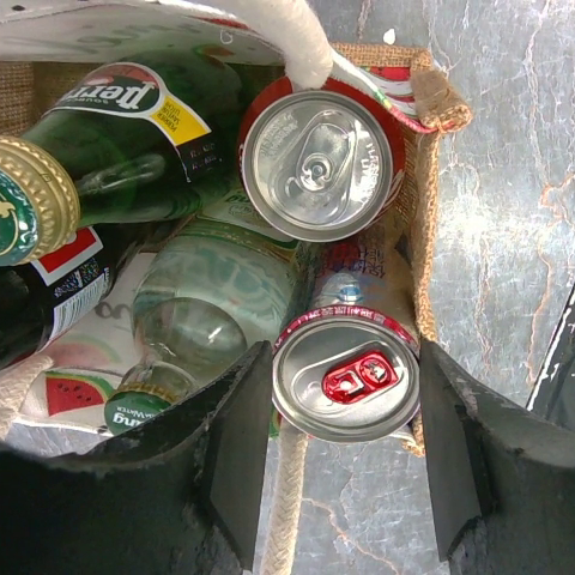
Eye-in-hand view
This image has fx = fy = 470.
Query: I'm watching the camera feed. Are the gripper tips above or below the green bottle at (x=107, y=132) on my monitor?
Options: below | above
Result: below
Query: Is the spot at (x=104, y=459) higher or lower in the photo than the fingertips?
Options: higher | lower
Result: lower
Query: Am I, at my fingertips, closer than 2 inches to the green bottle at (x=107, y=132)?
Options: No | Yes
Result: No
